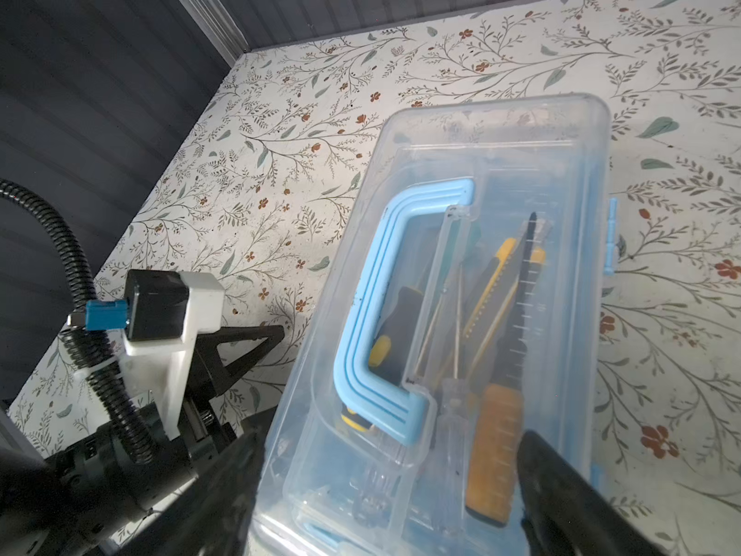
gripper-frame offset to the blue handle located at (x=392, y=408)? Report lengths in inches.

Shift 0.1 in to the right, 1.3 in down and 1.7 in forward.

